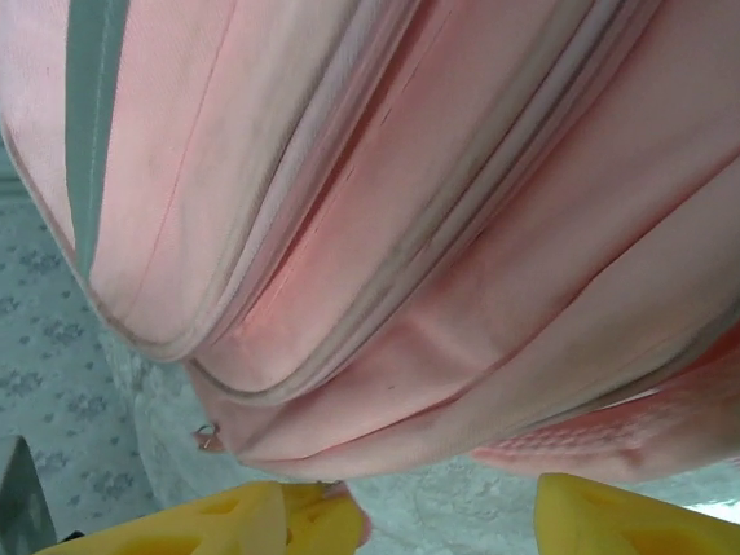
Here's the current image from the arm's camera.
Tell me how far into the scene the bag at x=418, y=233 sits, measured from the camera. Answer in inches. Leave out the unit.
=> 4.5
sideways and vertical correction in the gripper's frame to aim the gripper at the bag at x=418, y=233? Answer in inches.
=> right 0.1, up 1.5
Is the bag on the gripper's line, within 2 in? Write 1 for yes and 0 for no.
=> 1
